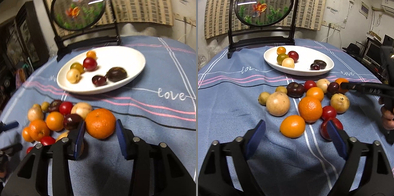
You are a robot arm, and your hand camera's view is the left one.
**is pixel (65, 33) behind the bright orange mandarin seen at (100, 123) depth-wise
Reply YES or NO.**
YES.

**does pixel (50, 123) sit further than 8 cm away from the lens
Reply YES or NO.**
YES.

